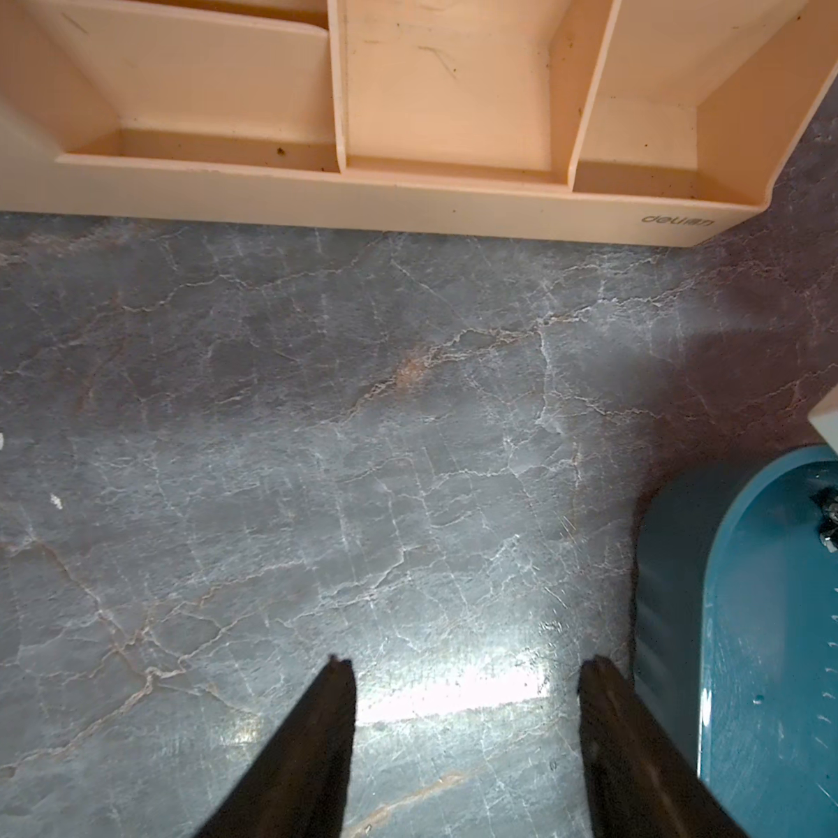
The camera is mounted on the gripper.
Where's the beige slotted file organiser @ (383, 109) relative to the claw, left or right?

Left.

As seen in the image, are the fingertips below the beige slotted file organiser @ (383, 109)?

Yes.

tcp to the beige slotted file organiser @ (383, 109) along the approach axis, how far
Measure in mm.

136 millimetres.

